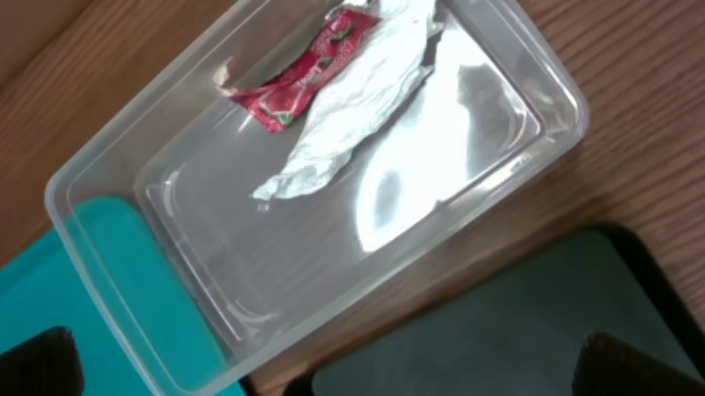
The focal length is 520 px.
(1) When you look at this picture and think about how far things are from the camera, which would you say is nearer, the spot at (x=481, y=112) or the spot at (x=186, y=159)? Answer in a sentence.
Solution: In the depth comparison of the spot at (x=481, y=112) and the spot at (x=186, y=159), the closer one is the spot at (x=481, y=112).
(2) When you look at this picture and think about how far things are from the camera, which would you say is nearer, the spot at (x=285, y=167) or the spot at (x=592, y=364)? Answer in a sentence.
Solution: In the depth comparison of the spot at (x=285, y=167) and the spot at (x=592, y=364), the closer one is the spot at (x=592, y=364).
(3) Could you estimate how far the spot at (x=443, y=156) is from the camera? In centimetres, please. Answer in a sentence.
Solution: The distance between the lens and the spot at (x=443, y=156) is 38.4 cm.
